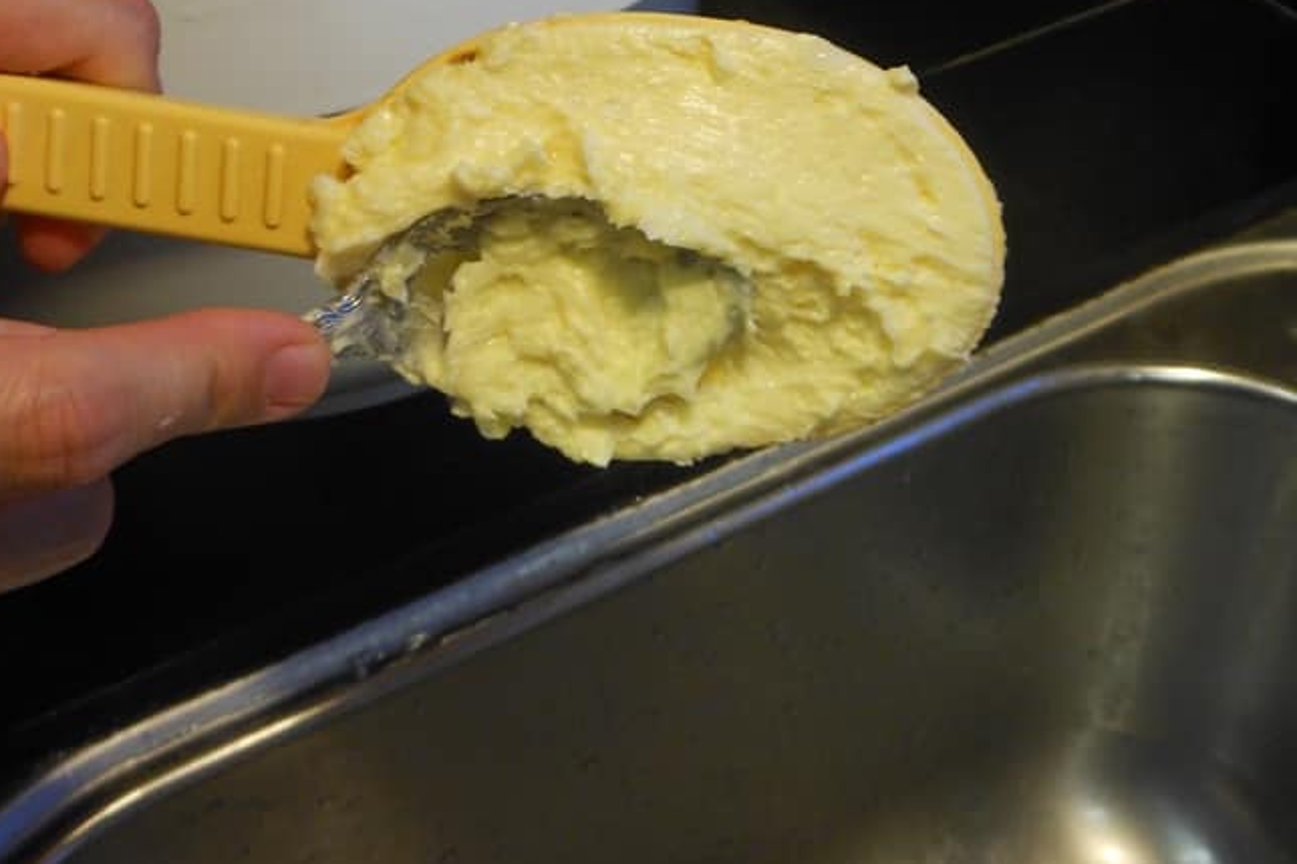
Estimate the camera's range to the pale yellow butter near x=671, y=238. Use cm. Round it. 30
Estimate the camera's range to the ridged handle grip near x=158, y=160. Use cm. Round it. 30
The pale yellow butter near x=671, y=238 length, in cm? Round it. 9
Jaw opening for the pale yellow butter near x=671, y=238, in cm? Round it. 6
